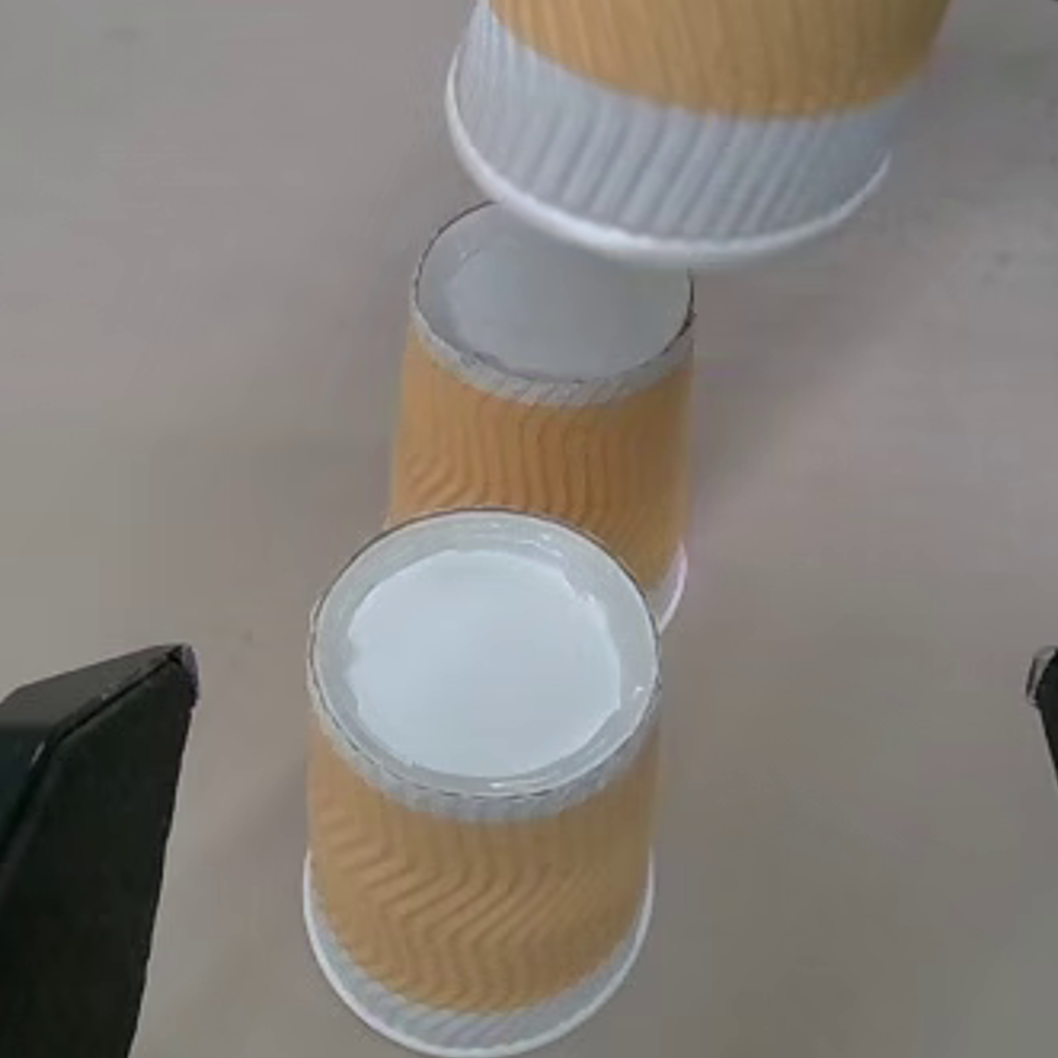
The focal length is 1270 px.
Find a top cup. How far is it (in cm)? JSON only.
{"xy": [704, 23], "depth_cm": 14.8}
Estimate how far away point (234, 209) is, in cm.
36.4
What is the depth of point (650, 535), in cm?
26.0
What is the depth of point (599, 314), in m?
0.226
